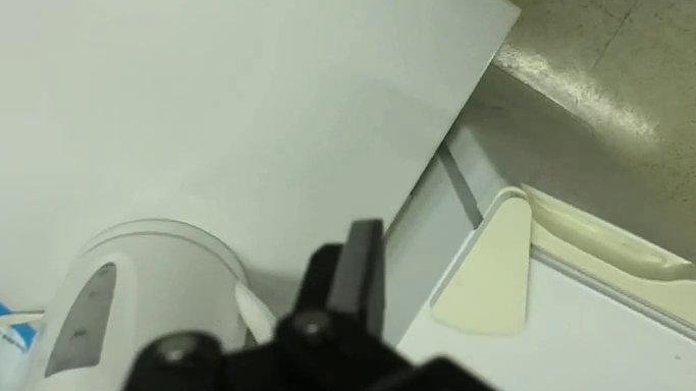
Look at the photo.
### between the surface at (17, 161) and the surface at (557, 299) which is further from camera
The surface at (17, 161).

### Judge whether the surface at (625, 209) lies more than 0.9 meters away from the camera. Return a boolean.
False

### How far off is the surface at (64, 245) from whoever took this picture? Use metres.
Approximately 0.720 meters.

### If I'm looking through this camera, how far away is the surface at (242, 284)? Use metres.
Approximately 0.691 meters.

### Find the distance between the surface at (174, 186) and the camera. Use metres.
Approximately 0.699 meters.

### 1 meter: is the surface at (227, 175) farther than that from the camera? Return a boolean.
False

